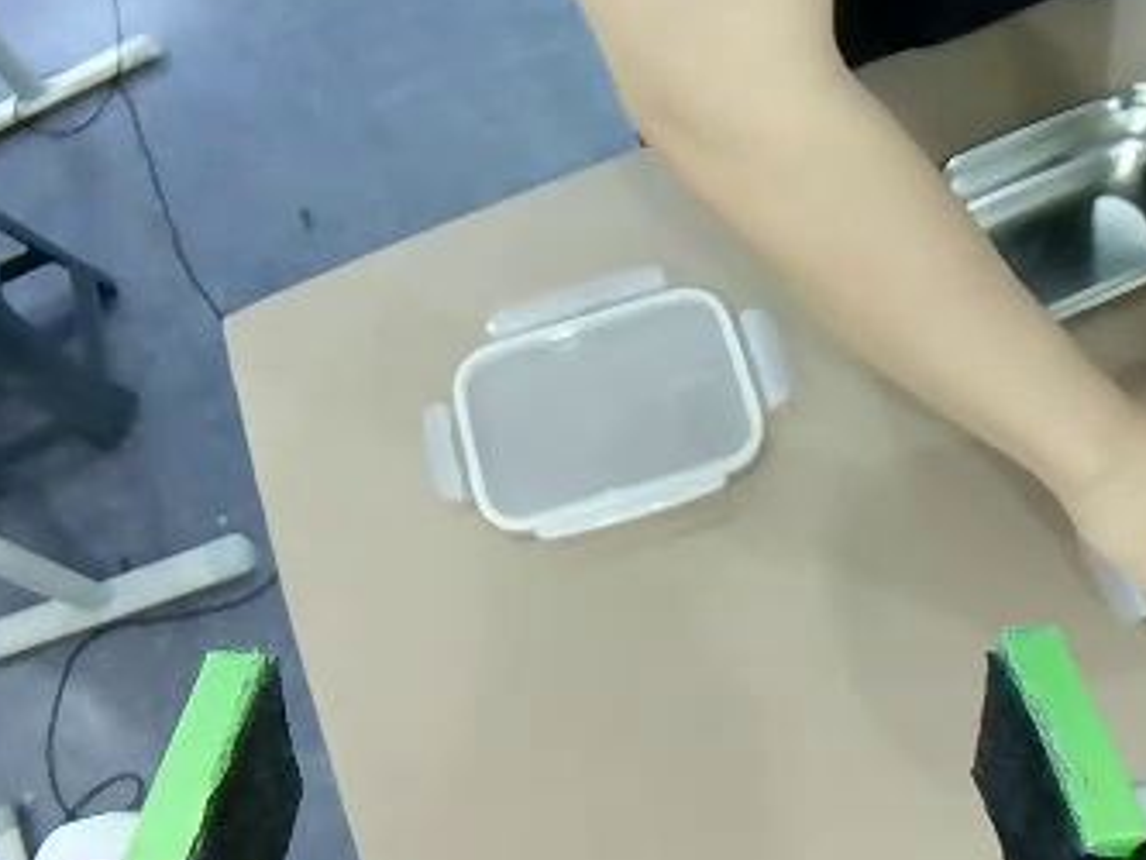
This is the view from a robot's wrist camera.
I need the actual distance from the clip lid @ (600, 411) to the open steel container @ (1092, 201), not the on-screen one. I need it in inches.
around 14.3 inches
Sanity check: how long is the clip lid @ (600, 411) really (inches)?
around 9.3 inches
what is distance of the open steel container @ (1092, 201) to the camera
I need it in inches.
around 32.0 inches
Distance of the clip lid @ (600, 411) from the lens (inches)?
around 31.3 inches
